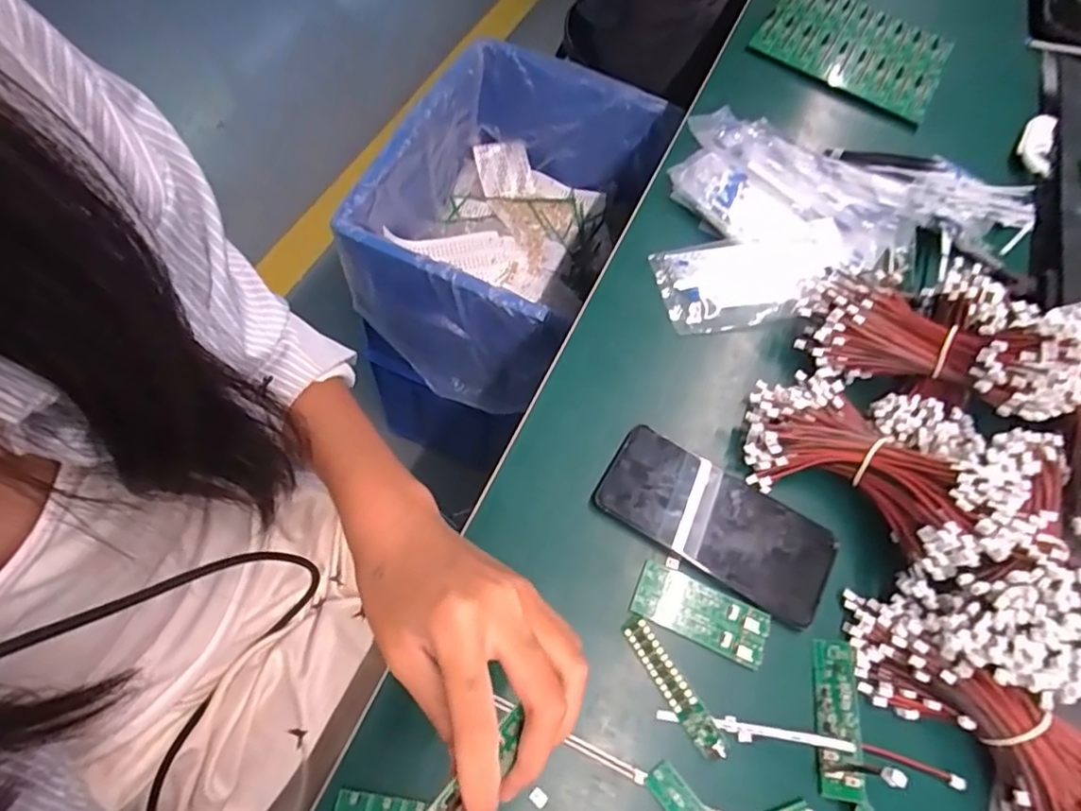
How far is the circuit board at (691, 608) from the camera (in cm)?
37.2
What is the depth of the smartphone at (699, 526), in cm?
39.5
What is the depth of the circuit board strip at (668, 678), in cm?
34.7
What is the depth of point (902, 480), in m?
0.373
